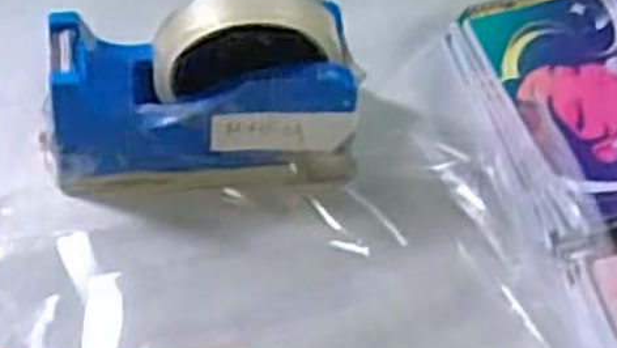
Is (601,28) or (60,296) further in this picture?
(601,28)

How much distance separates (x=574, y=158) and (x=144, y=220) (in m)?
0.232

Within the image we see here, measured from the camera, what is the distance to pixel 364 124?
545 millimetres

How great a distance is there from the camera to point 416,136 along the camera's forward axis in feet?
1.818

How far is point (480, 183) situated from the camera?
1.773 ft

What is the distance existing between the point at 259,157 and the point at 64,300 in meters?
0.123

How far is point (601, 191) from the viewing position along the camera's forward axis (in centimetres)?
51.4

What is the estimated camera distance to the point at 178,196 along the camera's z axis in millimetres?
522

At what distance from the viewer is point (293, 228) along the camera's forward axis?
521mm

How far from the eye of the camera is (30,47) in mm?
567

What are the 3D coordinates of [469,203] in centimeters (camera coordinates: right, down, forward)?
(8.8, 1.6, 53.4)

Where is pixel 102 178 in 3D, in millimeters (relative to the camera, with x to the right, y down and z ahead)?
(-108, 2, 518)

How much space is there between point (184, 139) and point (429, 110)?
0.150 meters

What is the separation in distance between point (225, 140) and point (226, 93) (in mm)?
36

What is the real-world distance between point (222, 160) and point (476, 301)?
152 mm

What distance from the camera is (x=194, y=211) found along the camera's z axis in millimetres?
520

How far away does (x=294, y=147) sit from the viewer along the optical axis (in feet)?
1.686

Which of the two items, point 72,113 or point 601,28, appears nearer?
point 72,113

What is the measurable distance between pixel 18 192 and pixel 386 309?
0.202 metres

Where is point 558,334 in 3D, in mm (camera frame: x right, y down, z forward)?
(127, 81, 496)

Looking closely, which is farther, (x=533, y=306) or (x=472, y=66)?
(x=472, y=66)
